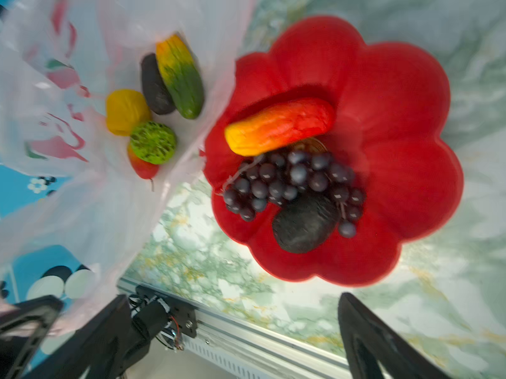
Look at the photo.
In top-left-origin pixel coordinates, would checking whether the y of the blackish avocado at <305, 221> exceeds the y of the long green-orange fruit at <176, 66> return true?
Answer:
yes
If the blackish avocado were knocked directly away from the long green-orange fruit at <176, 66>, would it slide toward the right or left edge of the picture?
Answer:
right
If each object's y is its pixel distance from the top edge of the image, which is farther from zero, the blackish avocado or the long green-orange fruit at <176, 66>?
Answer:
the blackish avocado
If the blackish avocado slid straight toward the gripper, which way would it move across this image, right or left?
Answer:
left
Pushing the long green-orange fruit at <176, 66> leftward: does that bring it nearer the image centre?
Answer:
no
